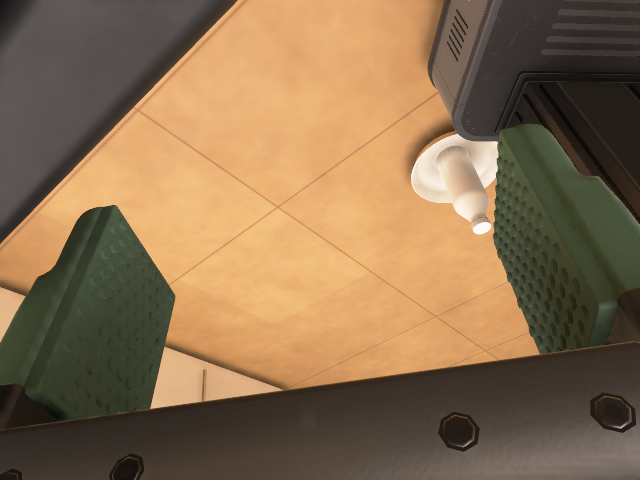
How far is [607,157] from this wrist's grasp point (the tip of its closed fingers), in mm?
729

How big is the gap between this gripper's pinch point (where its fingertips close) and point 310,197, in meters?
1.242

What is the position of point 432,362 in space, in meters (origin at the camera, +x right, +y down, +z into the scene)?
(0.518, 0.565, 2.256)

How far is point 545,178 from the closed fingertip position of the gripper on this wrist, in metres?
0.058

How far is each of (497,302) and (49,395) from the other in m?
1.980

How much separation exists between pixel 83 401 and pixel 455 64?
0.915 meters

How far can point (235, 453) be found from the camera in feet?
0.207

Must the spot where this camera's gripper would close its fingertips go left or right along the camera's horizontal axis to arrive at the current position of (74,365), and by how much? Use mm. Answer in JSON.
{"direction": "left", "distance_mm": 48}

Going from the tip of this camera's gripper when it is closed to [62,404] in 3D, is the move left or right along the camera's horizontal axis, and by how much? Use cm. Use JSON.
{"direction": "left", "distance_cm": 4.7}

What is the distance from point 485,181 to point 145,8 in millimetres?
1376

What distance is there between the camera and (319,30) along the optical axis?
3.307 feet

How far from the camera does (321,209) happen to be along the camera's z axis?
1.410 m

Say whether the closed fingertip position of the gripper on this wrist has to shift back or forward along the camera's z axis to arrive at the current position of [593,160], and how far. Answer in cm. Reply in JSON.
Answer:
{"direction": "forward", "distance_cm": 58.5}

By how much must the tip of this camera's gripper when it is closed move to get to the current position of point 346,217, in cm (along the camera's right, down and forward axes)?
(8.0, -6.2, 131.6)

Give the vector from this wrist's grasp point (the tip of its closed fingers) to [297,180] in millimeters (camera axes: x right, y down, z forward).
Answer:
(-59, -155, 1183)

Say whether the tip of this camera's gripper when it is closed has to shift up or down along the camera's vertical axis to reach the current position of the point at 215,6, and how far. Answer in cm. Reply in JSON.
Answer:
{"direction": "up", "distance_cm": 1.7}

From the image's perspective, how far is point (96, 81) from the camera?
0.049 meters

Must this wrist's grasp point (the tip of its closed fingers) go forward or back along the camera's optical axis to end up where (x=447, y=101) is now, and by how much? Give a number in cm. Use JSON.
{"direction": "forward", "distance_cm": 80.1}

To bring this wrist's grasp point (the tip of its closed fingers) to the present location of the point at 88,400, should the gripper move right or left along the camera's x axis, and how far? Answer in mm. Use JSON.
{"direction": "left", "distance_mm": 46}

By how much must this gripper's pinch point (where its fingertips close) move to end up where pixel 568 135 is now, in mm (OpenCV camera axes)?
(379, -154, 613)
